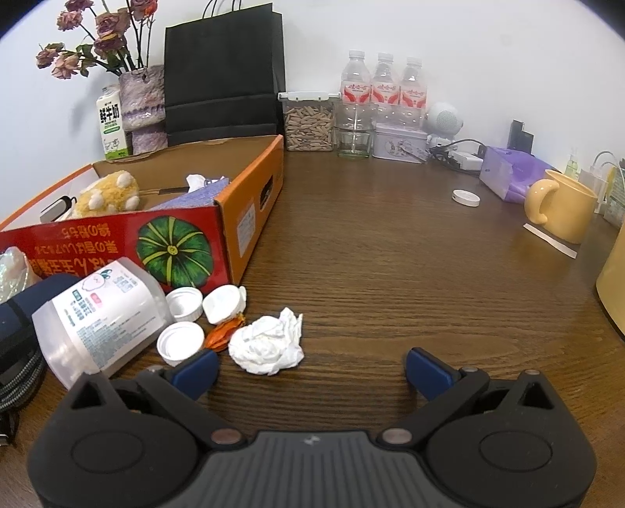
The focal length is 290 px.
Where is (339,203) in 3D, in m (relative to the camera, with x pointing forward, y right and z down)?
(0.330, 0.031, -0.091)

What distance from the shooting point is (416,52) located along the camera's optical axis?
0.467m

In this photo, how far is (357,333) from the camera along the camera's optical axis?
0.176 metres

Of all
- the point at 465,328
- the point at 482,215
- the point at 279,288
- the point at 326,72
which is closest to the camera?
the point at 465,328

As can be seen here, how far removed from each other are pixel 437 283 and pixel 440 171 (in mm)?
349

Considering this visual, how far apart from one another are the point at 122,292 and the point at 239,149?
0.887 feet

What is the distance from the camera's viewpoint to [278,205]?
0.327 m

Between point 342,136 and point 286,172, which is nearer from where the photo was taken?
point 286,172

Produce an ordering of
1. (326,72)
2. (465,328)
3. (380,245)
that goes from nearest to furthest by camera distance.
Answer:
(465,328), (380,245), (326,72)

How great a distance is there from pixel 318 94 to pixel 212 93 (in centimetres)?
21.8

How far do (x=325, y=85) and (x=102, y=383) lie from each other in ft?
2.233

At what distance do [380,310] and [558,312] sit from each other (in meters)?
0.167

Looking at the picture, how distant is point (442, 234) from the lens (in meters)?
0.277

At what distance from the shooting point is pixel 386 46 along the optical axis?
1.540ft

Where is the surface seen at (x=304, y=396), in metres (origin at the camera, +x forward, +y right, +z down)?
(0.142, -0.004, 0.059)

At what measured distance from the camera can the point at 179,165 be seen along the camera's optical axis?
0.359 m

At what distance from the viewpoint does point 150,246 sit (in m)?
0.173

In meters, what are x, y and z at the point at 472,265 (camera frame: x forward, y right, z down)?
(0.234, 0.144, -0.014)

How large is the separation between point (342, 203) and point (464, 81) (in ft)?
1.694

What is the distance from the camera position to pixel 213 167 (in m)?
0.359

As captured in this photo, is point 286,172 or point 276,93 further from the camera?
point 276,93

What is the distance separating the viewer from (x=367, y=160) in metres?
0.501

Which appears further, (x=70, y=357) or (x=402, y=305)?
(x=402, y=305)
